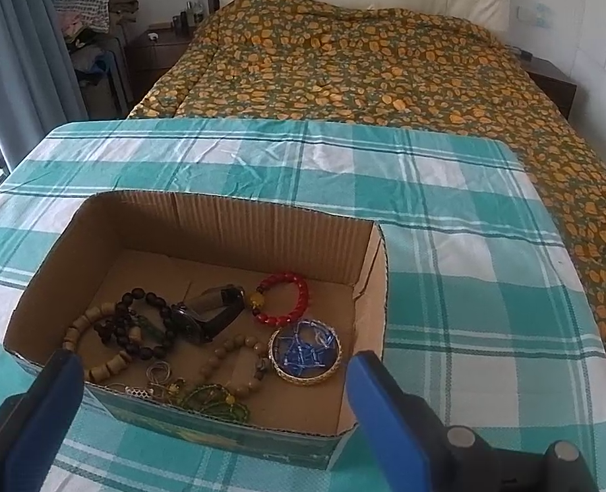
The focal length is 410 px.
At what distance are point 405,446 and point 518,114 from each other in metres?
1.692

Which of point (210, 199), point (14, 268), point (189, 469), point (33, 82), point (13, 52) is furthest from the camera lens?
point (33, 82)

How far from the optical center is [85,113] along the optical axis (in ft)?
5.962

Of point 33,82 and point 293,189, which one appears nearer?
point 293,189

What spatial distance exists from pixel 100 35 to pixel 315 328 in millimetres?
2223

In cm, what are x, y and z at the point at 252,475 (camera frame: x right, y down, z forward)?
(-3.1, 18.2, 28.4)

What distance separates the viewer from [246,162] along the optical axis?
583 mm

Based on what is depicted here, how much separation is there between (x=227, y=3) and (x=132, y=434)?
2.253m

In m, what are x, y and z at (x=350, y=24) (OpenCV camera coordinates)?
(0.286, -1.089, 1.804)

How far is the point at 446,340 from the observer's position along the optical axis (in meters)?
0.384

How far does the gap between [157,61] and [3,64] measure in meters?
1.034

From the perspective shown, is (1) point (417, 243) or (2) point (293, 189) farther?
(2) point (293, 189)

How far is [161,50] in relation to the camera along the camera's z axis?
210.2 cm

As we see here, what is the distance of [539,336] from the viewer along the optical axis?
1.263 feet

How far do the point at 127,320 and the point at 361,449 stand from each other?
0.243 metres

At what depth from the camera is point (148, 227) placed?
1.339ft

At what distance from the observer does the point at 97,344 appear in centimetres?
34.9

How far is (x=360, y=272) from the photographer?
40.8 cm

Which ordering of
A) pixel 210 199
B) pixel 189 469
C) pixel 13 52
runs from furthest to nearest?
pixel 13 52
pixel 210 199
pixel 189 469

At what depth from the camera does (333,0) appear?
1.879m

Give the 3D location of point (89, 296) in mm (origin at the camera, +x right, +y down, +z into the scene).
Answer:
(-222, 55, 382)

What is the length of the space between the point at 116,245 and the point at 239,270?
0.146m

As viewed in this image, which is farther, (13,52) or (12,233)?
(13,52)
